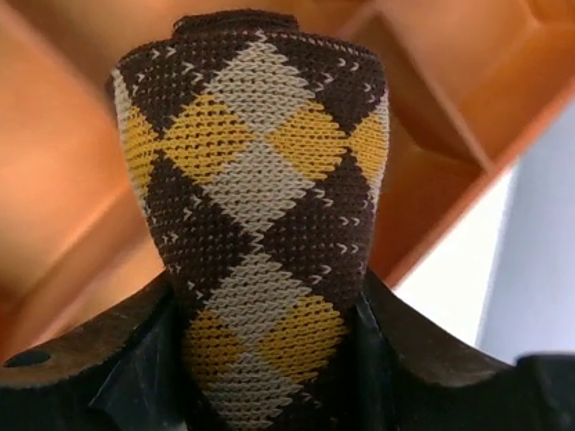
| lens-to-rolled checkered sock at (255, 181) distance | 9.1cm |
| nearer the camera, the point at (467, 15) or the point at (335, 216) | the point at (335, 216) |
| the point at (349, 78) depth (from camera) | 9.6cm |
| the point at (188, 413) depth | 10.8cm |
